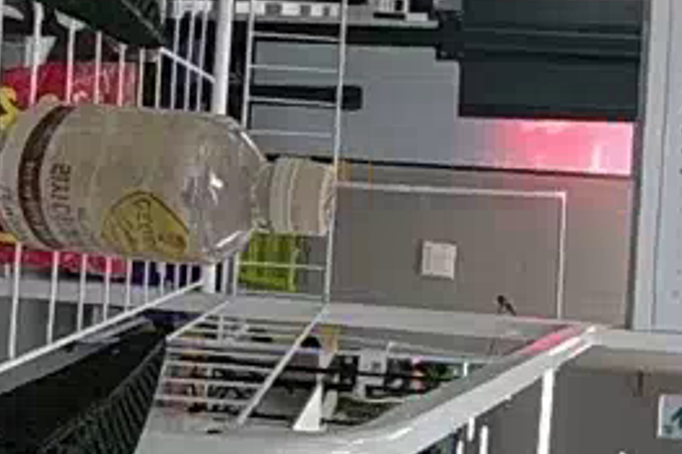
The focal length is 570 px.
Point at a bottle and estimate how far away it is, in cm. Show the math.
Location: (136, 182)
Endpoints: (158, 260), (170, 113)
Apparent size = √((170 - 158)² + (260 - 113)²) = 147 px
True size ≈ 5.7 cm
Depth = focal length · true size / apparent size = 570 · 5.7 / 147 = 22.1 cm
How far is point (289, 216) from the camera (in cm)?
21.8
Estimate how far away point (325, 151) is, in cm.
217.5
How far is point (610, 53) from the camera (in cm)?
139.7
